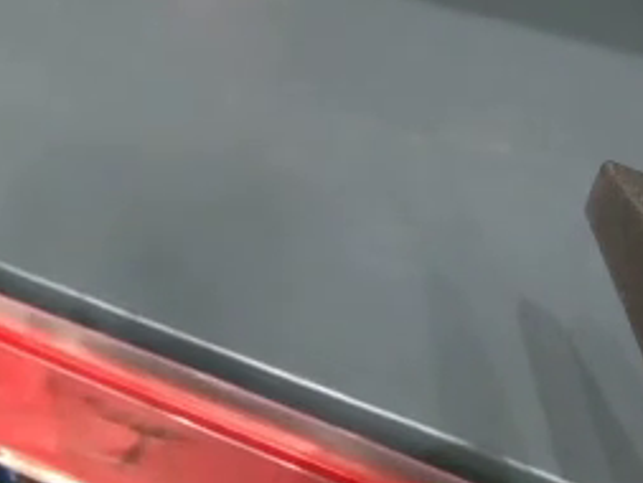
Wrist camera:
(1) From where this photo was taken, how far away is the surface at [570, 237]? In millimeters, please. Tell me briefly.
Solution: It's about 200 mm away.
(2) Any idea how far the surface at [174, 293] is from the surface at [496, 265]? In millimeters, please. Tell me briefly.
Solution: Around 73 mm.
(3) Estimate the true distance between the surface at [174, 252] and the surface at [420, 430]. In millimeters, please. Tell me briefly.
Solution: It comes to 66 mm.
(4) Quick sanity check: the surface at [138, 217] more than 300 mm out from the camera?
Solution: no
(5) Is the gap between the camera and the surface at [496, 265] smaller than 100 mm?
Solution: no
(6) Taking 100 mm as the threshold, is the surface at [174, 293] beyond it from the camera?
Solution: yes
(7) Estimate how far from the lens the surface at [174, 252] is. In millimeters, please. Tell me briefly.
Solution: 187 mm, roughly.
